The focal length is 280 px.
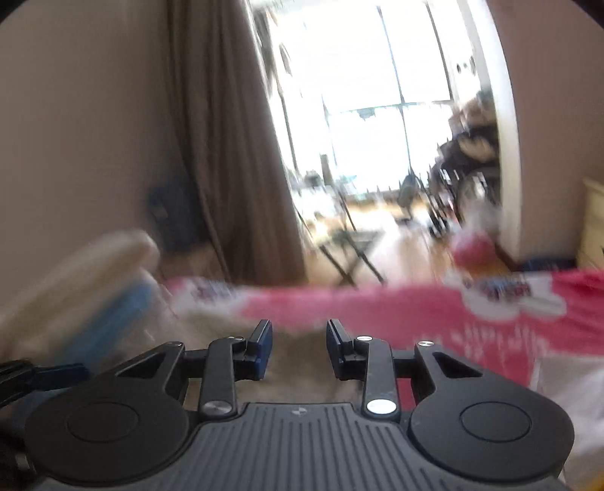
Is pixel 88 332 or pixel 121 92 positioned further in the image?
pixel 121 92

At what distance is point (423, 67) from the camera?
7.221 ft

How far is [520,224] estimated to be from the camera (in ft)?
3.637

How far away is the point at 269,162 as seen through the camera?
52.45 inches

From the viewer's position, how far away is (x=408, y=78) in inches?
90.58

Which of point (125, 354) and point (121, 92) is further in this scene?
point (121, 92)

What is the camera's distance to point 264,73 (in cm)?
114.7

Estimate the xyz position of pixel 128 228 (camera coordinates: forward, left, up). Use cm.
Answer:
(123.8, 88.3, 16.0)

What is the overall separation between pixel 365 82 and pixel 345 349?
304.4cm

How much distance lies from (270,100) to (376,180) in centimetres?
185.9

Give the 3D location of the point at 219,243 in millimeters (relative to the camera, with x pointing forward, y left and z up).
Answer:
(1515, 453, 88)

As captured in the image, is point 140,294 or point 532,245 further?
point 532,245

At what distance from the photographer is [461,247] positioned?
1420 millimetres

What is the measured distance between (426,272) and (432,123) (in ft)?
5.843

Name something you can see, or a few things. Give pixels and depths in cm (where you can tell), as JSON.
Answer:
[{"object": "white garment", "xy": [566, 397]}, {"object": "bed cover", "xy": [415, 314], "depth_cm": 40.6}, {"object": "brown curtain", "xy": [227, 151], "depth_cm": 135.3}]

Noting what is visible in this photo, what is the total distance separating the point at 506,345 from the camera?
0.962ft

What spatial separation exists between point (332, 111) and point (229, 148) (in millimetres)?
1760

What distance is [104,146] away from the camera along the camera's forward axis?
1.061 m
